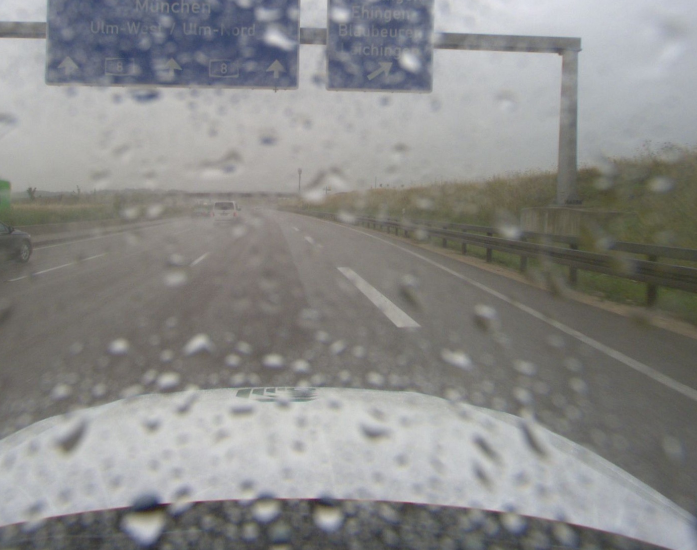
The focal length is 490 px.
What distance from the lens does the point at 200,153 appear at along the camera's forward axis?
16.9 metres

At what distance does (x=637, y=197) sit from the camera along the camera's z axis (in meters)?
17.7

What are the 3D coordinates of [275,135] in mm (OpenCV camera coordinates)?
(-2706, -4975, 17107)

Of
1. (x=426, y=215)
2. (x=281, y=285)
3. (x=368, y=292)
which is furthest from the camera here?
(x=426, y=215)

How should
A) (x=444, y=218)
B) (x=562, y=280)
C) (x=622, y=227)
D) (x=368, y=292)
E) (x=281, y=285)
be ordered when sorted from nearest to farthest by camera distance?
(x=368, y=292)
(x=281, y=285)
(x=562, y=280)
(x=622, y=227)
(x=444, y=218)

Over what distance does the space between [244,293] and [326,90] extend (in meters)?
11.1

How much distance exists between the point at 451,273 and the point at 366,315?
4521 millimetres

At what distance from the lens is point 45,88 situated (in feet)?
49.4

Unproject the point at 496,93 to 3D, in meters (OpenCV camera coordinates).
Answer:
(4.97, -6.22, 17.19)

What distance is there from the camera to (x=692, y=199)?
14270 mm

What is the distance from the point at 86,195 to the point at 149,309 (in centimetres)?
1218

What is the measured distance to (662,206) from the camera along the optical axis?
559 inches

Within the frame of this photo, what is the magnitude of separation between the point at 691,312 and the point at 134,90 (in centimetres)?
1630

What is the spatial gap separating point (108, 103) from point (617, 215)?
57.2 ft

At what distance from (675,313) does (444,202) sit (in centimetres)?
2846

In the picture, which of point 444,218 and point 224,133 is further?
point 444,218

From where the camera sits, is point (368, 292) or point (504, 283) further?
point (504, 283)

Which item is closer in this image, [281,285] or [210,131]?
[281,285]

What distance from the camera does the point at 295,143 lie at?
17.3 metres

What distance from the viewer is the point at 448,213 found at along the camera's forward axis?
31686mm

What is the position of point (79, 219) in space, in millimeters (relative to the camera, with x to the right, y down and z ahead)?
(-15369, -2950, 25517)

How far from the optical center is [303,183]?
57.8 ft

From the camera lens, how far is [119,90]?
15754 mm
